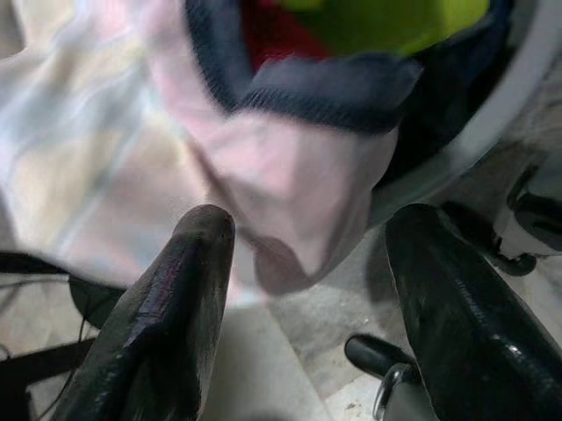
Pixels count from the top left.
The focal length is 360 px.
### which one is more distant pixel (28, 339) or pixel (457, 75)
pixel (28, 339)

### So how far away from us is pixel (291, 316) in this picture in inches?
28.0

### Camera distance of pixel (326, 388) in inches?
26.7

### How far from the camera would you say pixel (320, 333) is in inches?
27.3

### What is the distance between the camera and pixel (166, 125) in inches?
5.2

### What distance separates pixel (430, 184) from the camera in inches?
6.4

